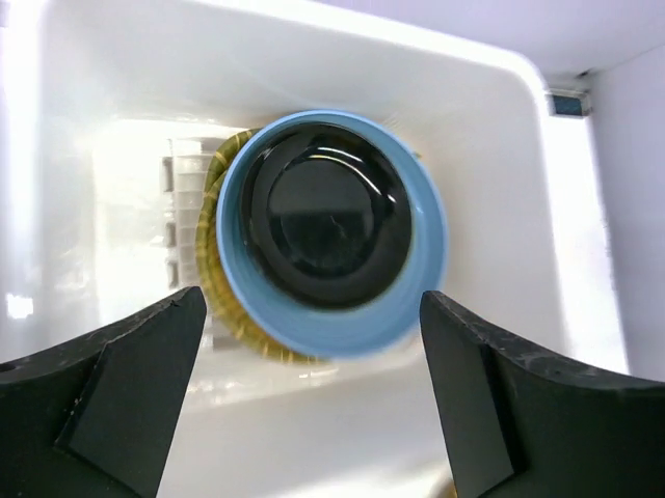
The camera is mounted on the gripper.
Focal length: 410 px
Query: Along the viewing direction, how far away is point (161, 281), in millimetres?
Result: Somewhere near 317 mm.
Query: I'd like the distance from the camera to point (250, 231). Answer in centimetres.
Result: 29.0 cm or so.
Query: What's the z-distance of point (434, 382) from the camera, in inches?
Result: 5.0 in, roughly.
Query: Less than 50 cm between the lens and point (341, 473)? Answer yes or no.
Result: yes
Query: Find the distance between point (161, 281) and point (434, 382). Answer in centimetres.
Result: I'd say 24.9 cm.
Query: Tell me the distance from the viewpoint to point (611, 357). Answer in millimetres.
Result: 601 mm from the camera.
